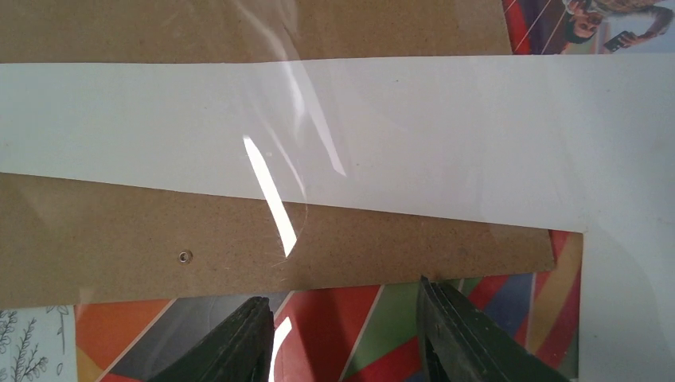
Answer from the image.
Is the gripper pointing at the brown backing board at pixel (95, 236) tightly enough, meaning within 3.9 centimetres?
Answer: nope
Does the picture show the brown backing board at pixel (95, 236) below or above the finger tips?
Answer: above
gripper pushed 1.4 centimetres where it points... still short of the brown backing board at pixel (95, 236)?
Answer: yep
